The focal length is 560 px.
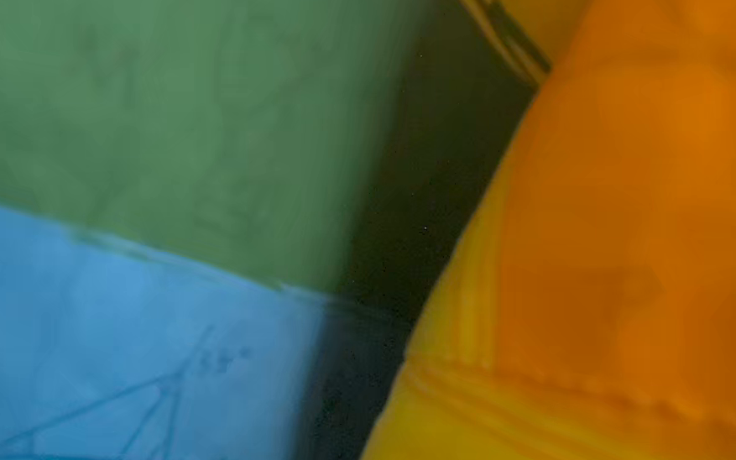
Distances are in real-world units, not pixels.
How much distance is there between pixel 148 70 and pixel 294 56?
2.4 centimetres

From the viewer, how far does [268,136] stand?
9.2cm

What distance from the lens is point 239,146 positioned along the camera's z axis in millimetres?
89

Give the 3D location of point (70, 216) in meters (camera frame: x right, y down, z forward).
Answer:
(-0.040, -0.002, 0.075)

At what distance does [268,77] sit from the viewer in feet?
0.30

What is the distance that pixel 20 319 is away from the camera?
0.07 meters

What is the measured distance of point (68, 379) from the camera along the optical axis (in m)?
0.08

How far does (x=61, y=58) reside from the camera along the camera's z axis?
7.1 cm

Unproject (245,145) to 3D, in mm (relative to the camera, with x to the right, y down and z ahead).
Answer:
(-19, -12, 90)

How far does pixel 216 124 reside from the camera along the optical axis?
8.6cm

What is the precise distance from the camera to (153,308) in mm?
84

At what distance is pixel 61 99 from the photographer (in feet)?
0.24

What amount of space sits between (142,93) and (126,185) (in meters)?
0.01

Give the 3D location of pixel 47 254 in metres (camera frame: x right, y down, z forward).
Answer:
(-0.043, 0.003, 0.073)
